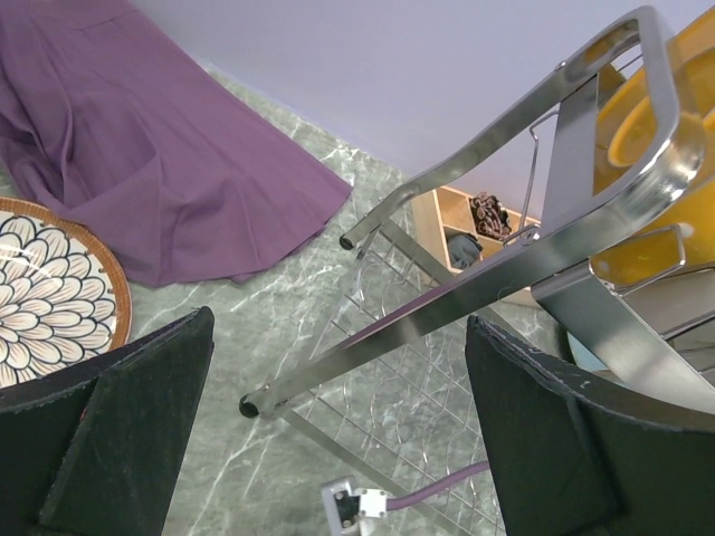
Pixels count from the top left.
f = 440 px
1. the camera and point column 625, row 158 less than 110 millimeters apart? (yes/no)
No.
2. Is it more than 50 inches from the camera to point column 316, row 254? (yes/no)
No.
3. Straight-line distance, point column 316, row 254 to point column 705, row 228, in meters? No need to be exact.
0.44 meters.
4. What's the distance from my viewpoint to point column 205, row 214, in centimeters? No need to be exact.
46 centimeters.
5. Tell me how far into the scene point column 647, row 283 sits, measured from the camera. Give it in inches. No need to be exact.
8 inches.
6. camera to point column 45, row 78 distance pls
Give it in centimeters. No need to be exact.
40 centimeters.
